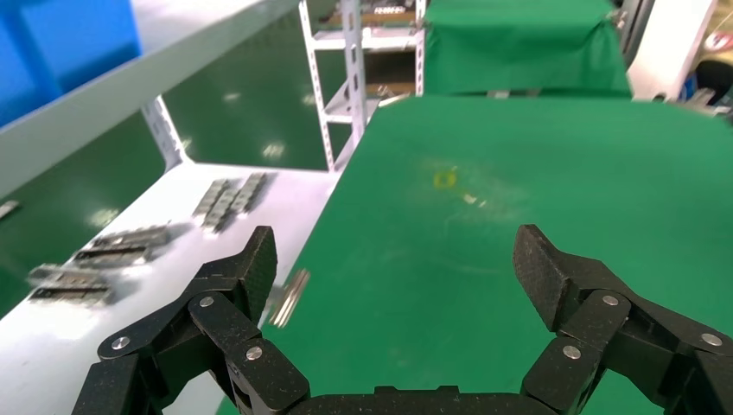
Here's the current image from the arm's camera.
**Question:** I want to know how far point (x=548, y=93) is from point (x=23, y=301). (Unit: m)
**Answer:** 1.345 m

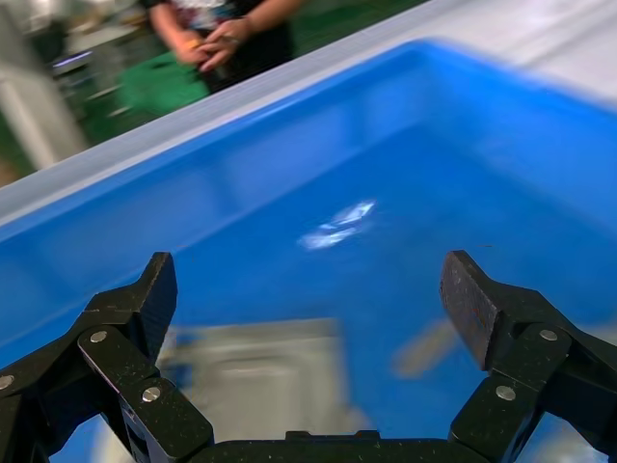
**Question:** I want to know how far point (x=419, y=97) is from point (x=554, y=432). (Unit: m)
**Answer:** 0.246 m

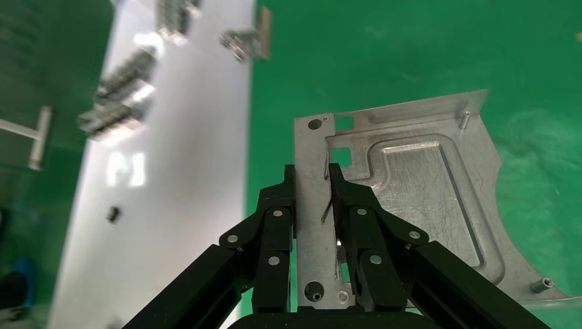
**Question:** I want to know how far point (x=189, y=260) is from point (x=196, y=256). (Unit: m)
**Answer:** 0.014 m

